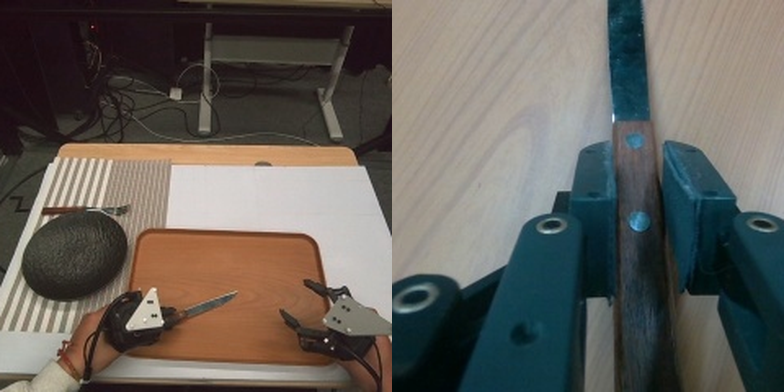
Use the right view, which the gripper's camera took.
Query: How far away does the brown wooden handle located at (637, 245) sit from the point where this was shot? Give it in centimetres.
Result: The estimated depth of the brown wooden handle located at (637, 245) from the camera is 9.3 cm.
Query: Compute the depth of the spot at (750, 110) in camera coordinates. Give it in centimetres.
Result: Relative to the camera, the spot at (750, 110) sits at a depth of 12.1 cm.
Query: Give the depth of the spot at (676, 32) relative to the camera. Give it in centimetres.
Result: The spot at (676, 32) is at a depth of 14.2 cm.
